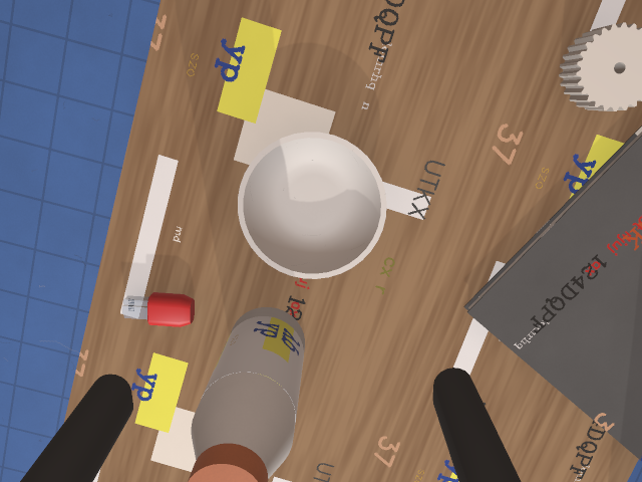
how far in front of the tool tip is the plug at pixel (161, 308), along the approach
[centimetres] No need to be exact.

Approximately 21 centimetres.

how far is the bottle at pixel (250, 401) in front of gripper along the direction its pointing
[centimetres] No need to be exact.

12 centimetres more.

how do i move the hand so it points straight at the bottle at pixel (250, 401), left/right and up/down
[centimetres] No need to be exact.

The move is 2 centimetres to the left and 7 centimetres down.

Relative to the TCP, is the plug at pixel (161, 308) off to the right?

No

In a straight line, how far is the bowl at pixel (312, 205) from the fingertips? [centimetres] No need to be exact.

The bowl at pixel (312, 205) is 22 centimetres away.

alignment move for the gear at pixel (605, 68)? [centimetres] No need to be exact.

15 centimetres to the right and 6 centimetres up should do it.

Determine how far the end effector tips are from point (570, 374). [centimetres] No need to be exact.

About 28 centimetres from point (570, 374).

